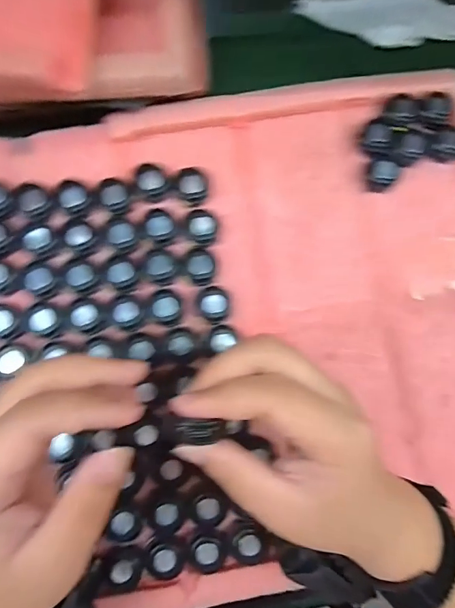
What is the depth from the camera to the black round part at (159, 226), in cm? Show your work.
Edge pixels: (159, 210), (159, 241)
True size parallel to the image plane ≈ 2.4 cm
Size in the image = 241 - 210 = 31 px
Focal length ≈ 410 px
Distance from the camera = focal length × true size / size in the image = 410 × 2.4 / 31 = 31.7 cm
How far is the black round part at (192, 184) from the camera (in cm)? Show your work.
Edge pixels: (192, 168), (192, 204)
True size parallel to the image plane ≈ 2.9 cm
Size in the image = 204 - 168 = 36 px
Distance from the camera = focal length × true size / size in the image = 410 × 2.9 / 36 = 33.0 cm
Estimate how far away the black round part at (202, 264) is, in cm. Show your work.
Edge pixels: (200, 249), (200, 284)
True size parallel to the image plane ≈ 2.8 cm
Size in the image = 284 - 249 = 35 px
Distance from the camera = focal length × true size / size in the image = 410 × 2.8 / 35 = 32.8 cm
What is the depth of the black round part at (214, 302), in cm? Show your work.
Edge pixels: (214, 286), (214, 323)
True size parallel to the image plane ≈ 2.8 cm
Size in the image = 323 - 286 = 37 px
Distance from the camera = focal length × true size / size in the image = 410 × 2.8 / 37 = 31.0 cm
